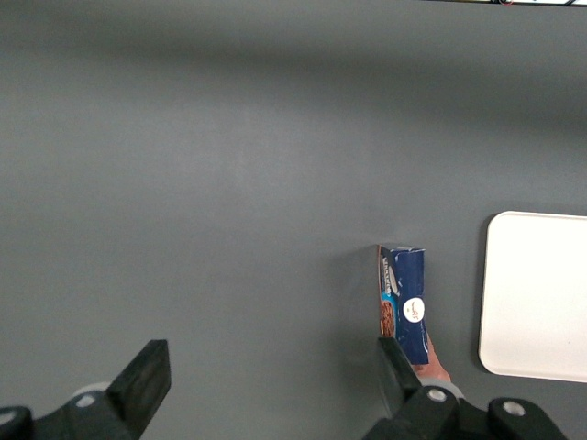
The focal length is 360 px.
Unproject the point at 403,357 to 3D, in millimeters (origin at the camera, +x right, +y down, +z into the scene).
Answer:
(38, 48, 127)

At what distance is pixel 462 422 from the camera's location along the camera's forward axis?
0.320ft

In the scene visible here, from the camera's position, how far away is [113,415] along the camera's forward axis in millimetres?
94

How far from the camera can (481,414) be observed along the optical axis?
0.100 meters

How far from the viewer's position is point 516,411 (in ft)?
0.302

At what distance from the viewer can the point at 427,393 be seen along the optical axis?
0.103 meters

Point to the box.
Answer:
[406, 302]

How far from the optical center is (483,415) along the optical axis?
99 millimetres

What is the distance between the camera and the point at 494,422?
0.092 meters

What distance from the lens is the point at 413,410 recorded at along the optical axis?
0.096 metres

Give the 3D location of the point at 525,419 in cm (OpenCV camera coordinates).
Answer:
(5.8, 4.9, 9.0)
